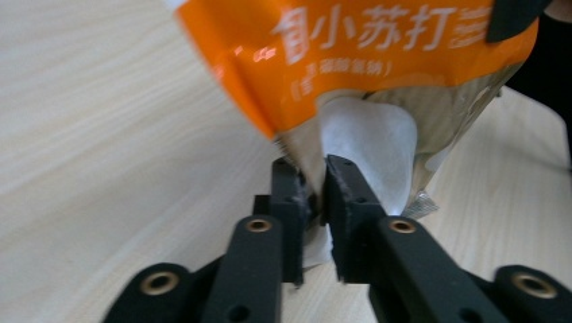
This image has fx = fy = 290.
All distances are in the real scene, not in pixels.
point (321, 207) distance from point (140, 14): 261 millimeters.
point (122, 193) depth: 151 millimeters.
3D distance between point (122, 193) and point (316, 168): 113 millimeters.
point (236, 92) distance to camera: 67 millimeters.
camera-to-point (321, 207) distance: 98 millimeters.
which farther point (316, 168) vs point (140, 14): Point (140, 14).
